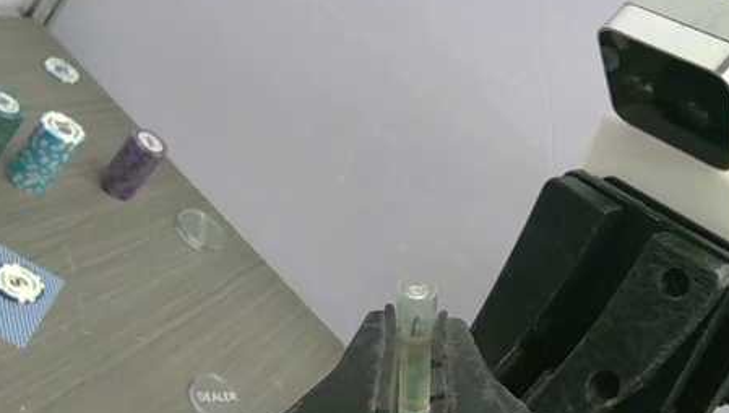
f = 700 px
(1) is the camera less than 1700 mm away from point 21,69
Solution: yes
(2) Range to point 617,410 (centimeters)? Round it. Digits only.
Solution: 19
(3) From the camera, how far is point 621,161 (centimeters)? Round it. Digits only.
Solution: 21
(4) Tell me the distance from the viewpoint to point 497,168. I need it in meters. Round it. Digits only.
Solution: 0.77
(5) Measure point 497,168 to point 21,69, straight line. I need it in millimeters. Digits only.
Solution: 530
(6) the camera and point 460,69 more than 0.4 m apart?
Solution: yes
